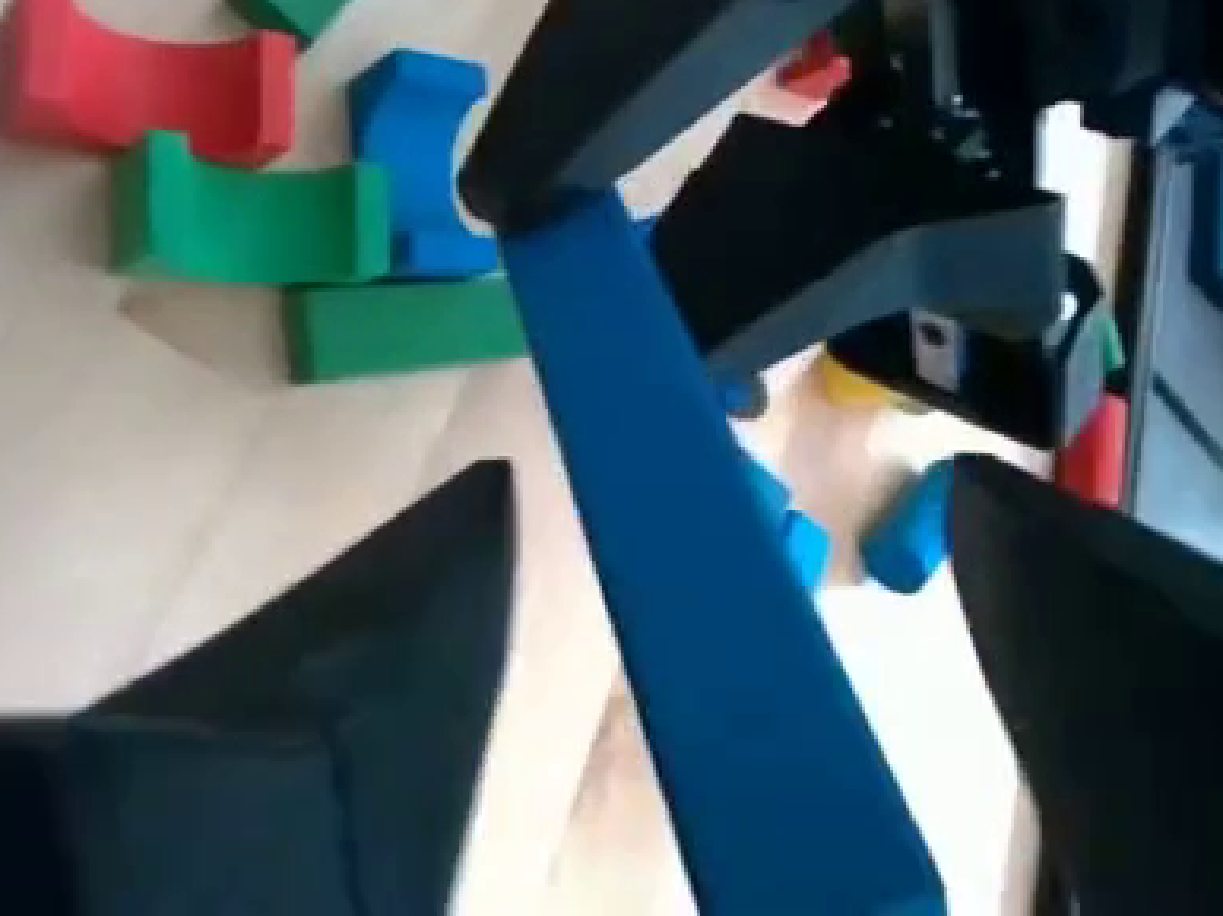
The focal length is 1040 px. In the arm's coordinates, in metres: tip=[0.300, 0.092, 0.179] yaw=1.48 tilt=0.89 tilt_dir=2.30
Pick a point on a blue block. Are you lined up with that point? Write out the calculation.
Blue block: at (803, 847)
Where the gripper would land if lowered straight down: (163, 566)
Offset right in the picture ≈ -0.024 m (as if seen from straight overhead; perspective puts the point's pixel right of the landing spot)
Offset up in the picture ≈ -0.023 m
Picture right, in the arm's axes = (cos(yaw), sin(yaw)) = (cos(1.48), sin(1.48)) = (0.091, 0.996)
Picture up, in the arm's axes = (-sin(yaw), cos(yaw)) = (-0.996, 0.091)
Move = offset right × picture right + offset up × picture up = -0.024 × (0.091, 0.996) + (-0.023) × (-0.996, 0.091) = (0.021, -0.026) m
New position = tip + move = (0.300, 0.092) + (0.021, -0.026) = (0.321, 0.066) m
Length of the move = √(0.021² + (-0.026)²) = 0.033 m
Lined up (within 0.02 m)? 0.033 ≥ 0.02, so no
